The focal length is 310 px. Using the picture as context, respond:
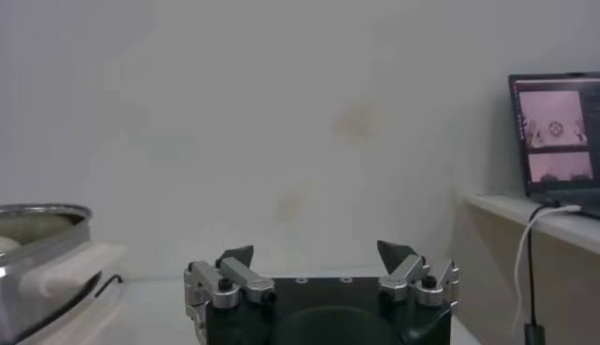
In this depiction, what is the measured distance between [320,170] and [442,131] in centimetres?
28.1

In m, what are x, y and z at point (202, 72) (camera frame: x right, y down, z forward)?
(-0.197, -0.207, 0.603)

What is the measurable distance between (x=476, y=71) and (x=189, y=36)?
0.596 m

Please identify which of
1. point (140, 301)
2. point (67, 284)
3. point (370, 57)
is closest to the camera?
point (67, 284)

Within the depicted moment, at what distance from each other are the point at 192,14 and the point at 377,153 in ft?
1.502

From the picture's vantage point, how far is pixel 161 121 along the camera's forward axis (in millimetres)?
610

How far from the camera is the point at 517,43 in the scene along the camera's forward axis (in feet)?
2.155

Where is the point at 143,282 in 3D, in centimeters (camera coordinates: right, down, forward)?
(-33.2, 21.8, 64.1)

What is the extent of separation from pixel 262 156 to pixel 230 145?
0.067 metres

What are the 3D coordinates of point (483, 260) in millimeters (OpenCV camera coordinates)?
(424, 192, 719)

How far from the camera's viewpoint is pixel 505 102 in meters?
0.673

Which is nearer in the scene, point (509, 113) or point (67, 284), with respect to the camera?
point (67, 284)

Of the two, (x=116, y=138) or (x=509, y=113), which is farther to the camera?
(x=509, y=113)

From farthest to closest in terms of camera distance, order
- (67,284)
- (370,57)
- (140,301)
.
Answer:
(370,57), (140,301), (67,284)

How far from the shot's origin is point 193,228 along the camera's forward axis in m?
0.645

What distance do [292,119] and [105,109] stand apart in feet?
1.200

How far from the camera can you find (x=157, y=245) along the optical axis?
2.110 ft

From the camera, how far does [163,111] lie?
0.607 metres

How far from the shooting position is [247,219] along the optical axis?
0.652m

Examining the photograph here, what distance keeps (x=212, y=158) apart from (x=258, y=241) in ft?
0.650

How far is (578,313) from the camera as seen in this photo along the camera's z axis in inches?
25.63

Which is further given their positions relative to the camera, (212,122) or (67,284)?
(212,122)

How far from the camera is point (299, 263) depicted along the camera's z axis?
26.60 inches
